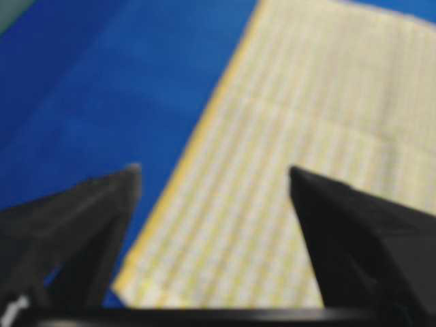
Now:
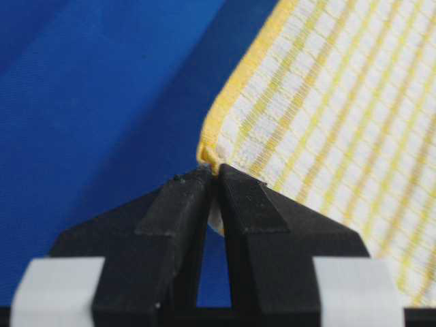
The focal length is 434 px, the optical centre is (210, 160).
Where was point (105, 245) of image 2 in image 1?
on the gripper
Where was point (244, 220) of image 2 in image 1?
on the gripper
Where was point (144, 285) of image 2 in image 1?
on the gripper
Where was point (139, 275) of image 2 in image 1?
on the gripper
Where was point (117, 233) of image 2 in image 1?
on the gripper
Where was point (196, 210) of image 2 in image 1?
on the gripper
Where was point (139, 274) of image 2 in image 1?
on the gripper
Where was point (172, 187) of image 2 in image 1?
on the gripper
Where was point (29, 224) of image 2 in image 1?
out of view
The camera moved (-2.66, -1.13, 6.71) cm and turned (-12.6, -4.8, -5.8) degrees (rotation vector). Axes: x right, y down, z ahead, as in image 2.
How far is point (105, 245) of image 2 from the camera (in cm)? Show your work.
In image 1: it moves with the camera, so can't triangulate
Depth by eye ≈ 8.8 cm
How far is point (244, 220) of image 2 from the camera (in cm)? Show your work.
In image 1: it moves with the camera, so can't triangulate
Depth by eye ≈ 10.1 cm
